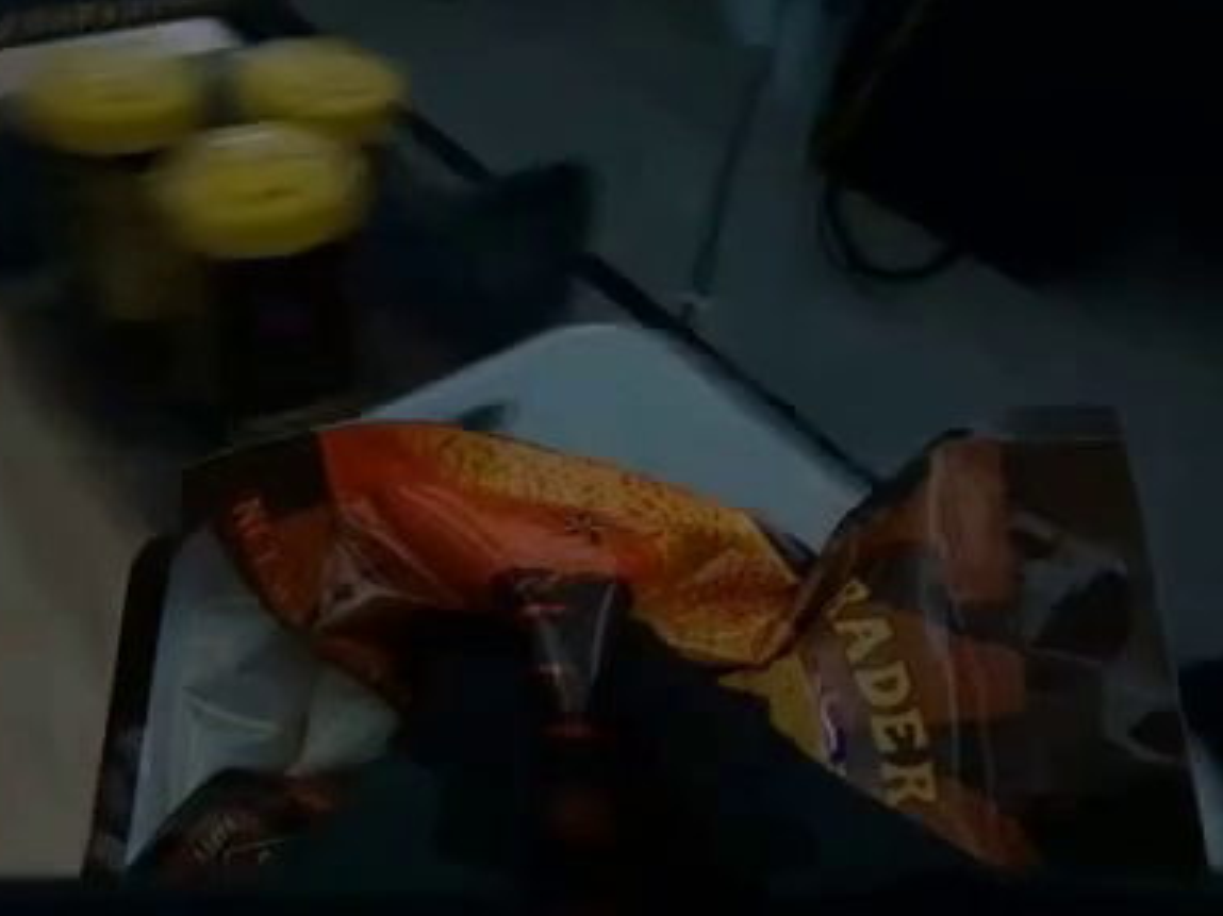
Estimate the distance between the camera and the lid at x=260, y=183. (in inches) 11.4 in
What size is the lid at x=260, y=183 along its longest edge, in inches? 2.4 in
